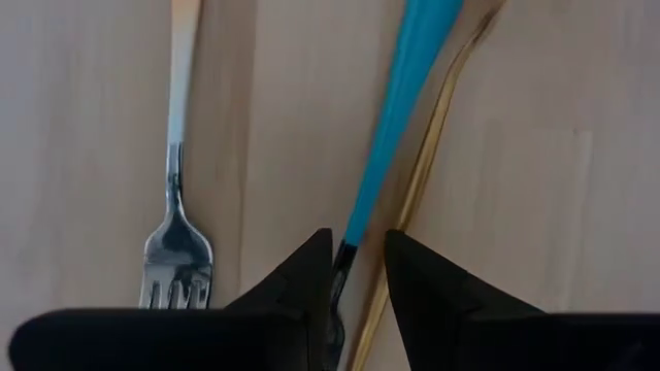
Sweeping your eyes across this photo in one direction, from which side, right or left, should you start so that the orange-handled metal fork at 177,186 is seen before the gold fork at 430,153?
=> left
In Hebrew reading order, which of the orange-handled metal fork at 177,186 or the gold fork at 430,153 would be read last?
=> the orange-handled metal fork
